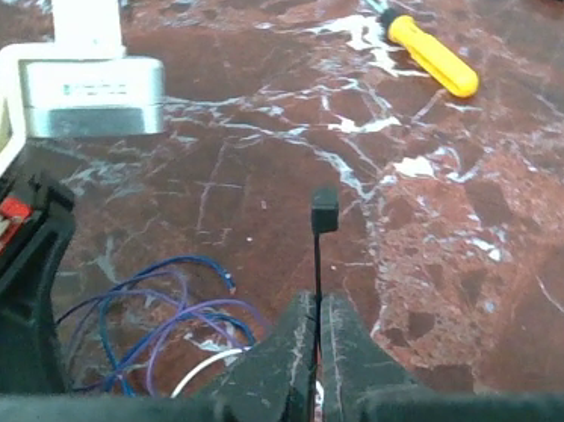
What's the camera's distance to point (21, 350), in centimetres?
About 21.0 cm
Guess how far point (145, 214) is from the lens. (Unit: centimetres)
About 33.7 cm
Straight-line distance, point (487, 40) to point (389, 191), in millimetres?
About 147 mm
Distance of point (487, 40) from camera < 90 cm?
Yes
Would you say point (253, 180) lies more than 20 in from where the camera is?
No
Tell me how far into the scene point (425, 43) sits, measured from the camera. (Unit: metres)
About 0.374 m
